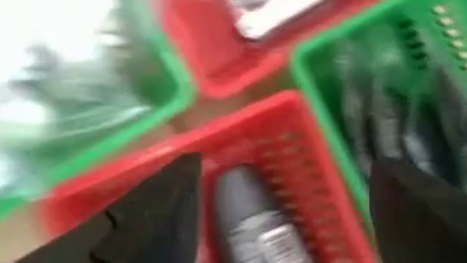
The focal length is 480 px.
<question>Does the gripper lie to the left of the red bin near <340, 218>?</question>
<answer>Yes.</answer>
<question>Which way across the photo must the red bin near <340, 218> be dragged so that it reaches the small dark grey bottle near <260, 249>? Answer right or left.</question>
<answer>Left.</answer>
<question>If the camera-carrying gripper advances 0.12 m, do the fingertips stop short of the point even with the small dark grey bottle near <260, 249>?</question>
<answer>No.</answer>
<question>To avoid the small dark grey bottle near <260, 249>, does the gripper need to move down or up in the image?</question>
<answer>Up.</answer>
